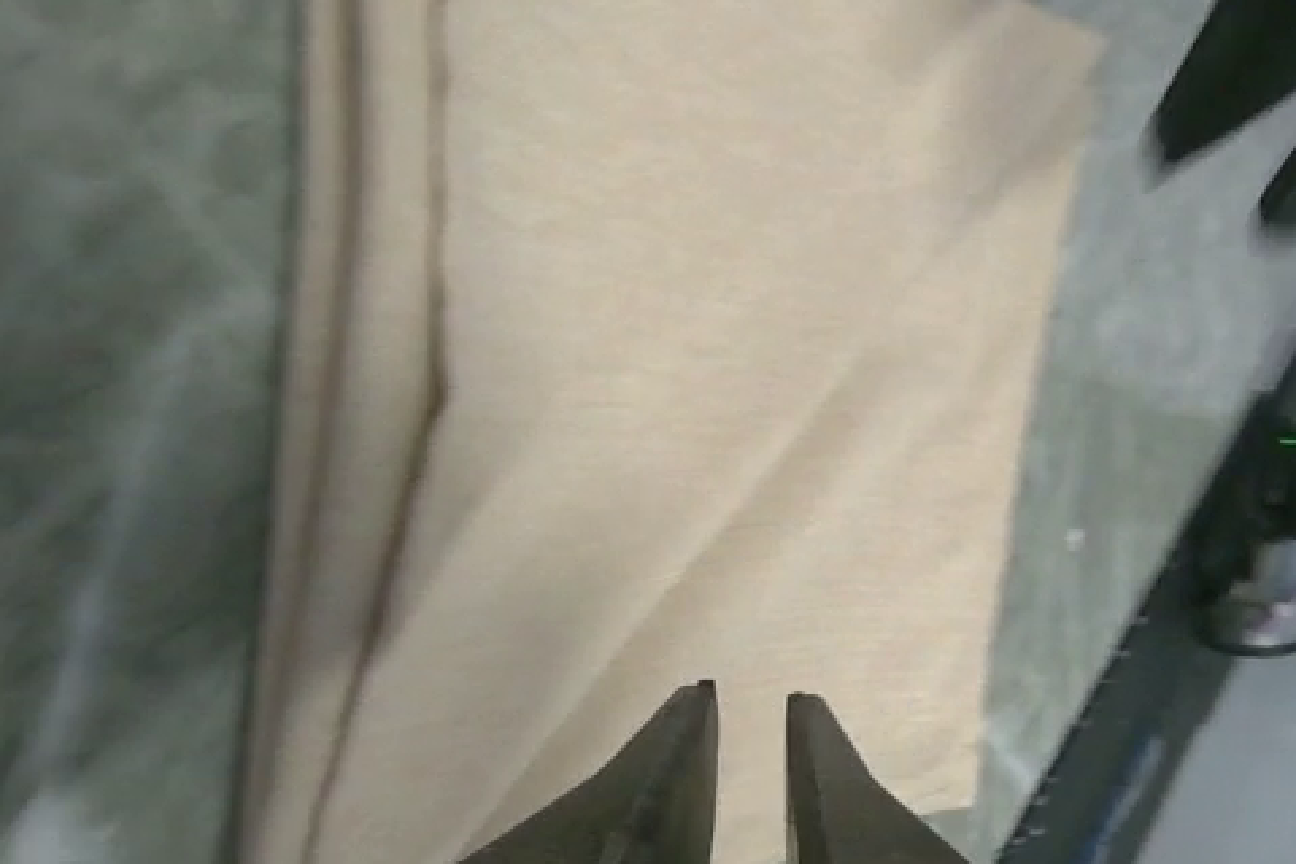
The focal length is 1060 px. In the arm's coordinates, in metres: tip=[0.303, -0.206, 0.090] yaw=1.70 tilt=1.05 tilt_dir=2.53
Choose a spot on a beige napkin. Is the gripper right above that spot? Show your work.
Beige napkin: pixel (681, 220)
Where the gripper would land: (437, 629)
Error right in the picture ≈ 0.063 m
Error up in the picture ≈ 0.082 m
Picture right, in the arm's axes = (cos(yaw), sin(yaw)) = (cos(1.70), sin(1.70)) = (-0.129, 0.992)
Picture up, in the arm's axes = (-sin(yaw), cos(yaw)) = (-0.992, -0.129)
Move = error right · picture right + error up · picture up = 0.063 · (-0.129, 0.992) + 0.082 · (-0.992, -0.129) = (-0.089, 0.052) m
Target = tip + move = (0.303, -0.206) + (-0.089, 0.052) = (0.214, -0.154) m
Length of the move = √((-0.089)² + 0.052²) = 0.103 m
Lined up (within 0.02 m)? 0.103 ≥ 0.02, so no
